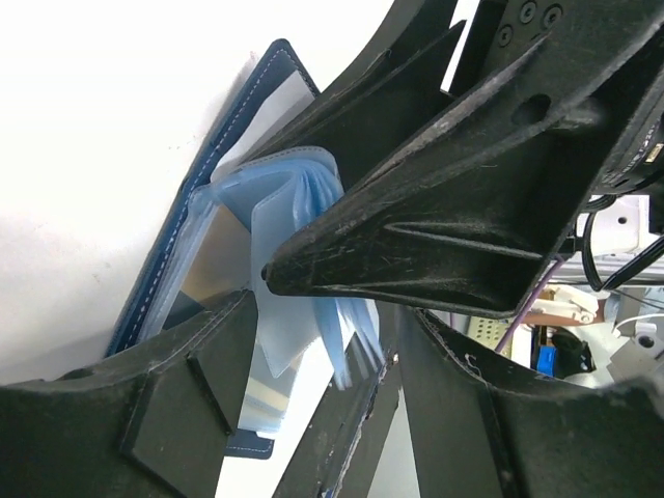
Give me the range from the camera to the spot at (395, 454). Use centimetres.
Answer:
37.1 centimetres
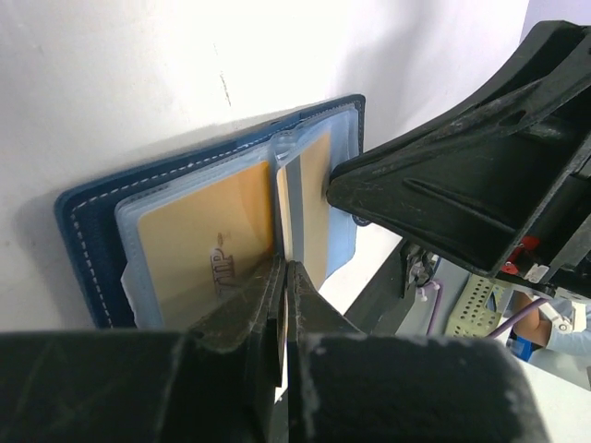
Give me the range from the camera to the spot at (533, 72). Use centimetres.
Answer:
15.5 centimetres
